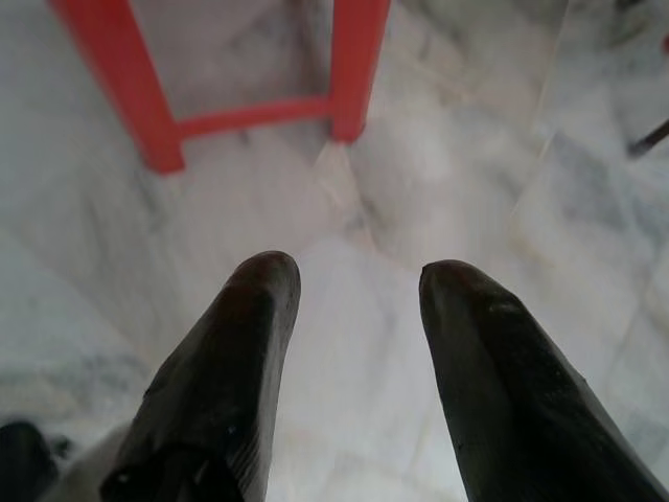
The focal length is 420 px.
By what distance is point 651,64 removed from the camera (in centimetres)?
83.2

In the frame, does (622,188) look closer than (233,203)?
No

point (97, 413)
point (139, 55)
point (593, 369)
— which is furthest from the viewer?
point (593, 369)

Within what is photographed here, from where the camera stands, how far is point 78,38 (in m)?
0.34

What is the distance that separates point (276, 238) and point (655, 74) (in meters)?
0.82

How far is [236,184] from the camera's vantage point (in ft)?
2.13

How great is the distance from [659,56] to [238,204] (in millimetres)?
876

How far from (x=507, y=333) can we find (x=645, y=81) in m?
1.02

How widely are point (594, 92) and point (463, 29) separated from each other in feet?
0.93

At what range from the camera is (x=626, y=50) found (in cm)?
83.0

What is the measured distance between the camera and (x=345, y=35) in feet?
1.34

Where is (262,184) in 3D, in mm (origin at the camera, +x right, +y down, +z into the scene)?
(-107, -89, 654)

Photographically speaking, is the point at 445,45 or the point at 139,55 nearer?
the point at 139,55

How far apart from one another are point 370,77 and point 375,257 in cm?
27.4

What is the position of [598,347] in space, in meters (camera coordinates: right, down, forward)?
(0.454, 0.181, 0.706)

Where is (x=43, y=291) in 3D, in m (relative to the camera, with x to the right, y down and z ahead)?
(-0.413, 0.072, 0.601)

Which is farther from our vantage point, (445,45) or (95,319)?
(445,45)

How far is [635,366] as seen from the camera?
0.71 meters

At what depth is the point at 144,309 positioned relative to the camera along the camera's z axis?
2.019 ft

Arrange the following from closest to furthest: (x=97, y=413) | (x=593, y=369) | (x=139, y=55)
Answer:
(x=139, y=55)
(x=97, y=413)
(x=593, y=369)

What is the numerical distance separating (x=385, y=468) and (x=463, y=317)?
0.65 metres

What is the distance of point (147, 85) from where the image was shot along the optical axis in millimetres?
419

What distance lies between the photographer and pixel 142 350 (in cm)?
60.9
